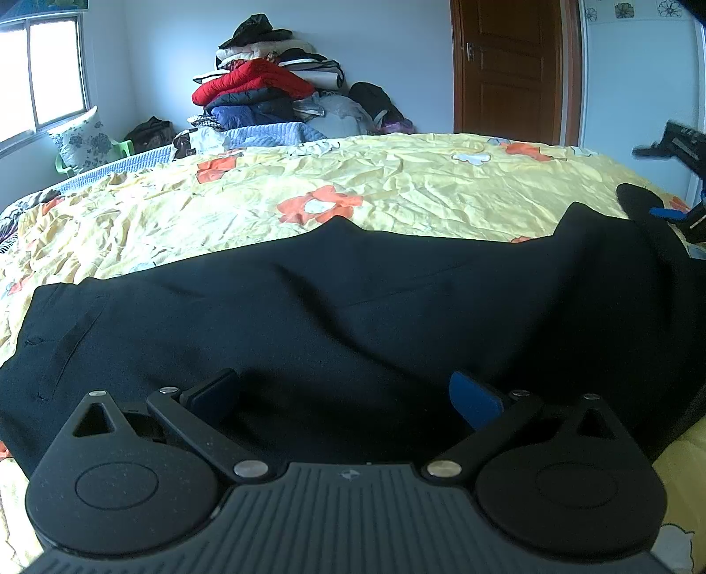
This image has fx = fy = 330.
**Question:** What depth would a depth sensor at the camera report for the wooden door near (508, 66)? A rough figure will do. Reply in plain English.
**Answer:** That's 172 centimeters.

**Question:** What's the distance from my viewpoint to point (617, 169)? A rough figure will do. Reply in plain English.
**Answer:** Roughly 43 centimeters.

**Question:** Estimate, in the real 3D scene, the distance from the yellow flowered bedspread near (397, 190) to the wooden door near (508, 66). A rough figure will do. Reply in plain English.
**Answer:** 231 centimeters

**Question:** Please report the distance between the lens and the black pants near (353, 318). A rough figure will do. Reply in plain English.
**Answer:** It's roughly 17 centimeters from the lens.

**Question:** what depth is the yellow flowered bedspread near (397, 190) at
A rough figure will do. Reply in plain English.
**Answer:** The depth is 35 centimeters.

**Question:** how far is it point (405, 249) to the black pants near (353, 318)
A rough figure will do. Reply in plain English.
**Answer:** I get 6 centimeters.

**Question:** Does point (442, 173) lie beyond 20 centimeters of the camera?
**Answer:** Yes.

**Question:** Depth of point (568, 238) from the viewer? A rough figure will do. Reply in plain English.
**Answer:** It's about 18 centimeters away.

